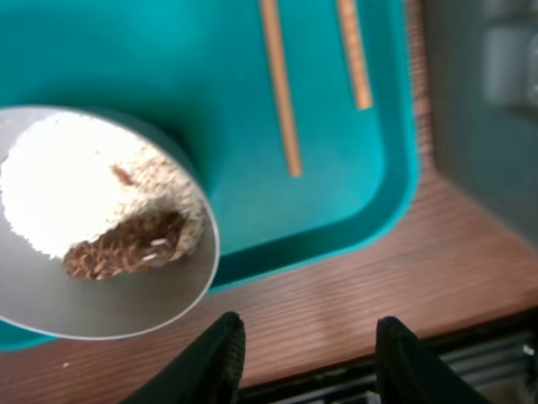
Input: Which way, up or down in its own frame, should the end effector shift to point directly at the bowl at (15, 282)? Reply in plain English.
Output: Go down.
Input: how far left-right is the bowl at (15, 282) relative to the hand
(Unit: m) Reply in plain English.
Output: For the bowl at (15, 282): 0.147 m left.
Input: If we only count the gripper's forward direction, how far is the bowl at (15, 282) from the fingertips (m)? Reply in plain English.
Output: Approximately 0.072 m.
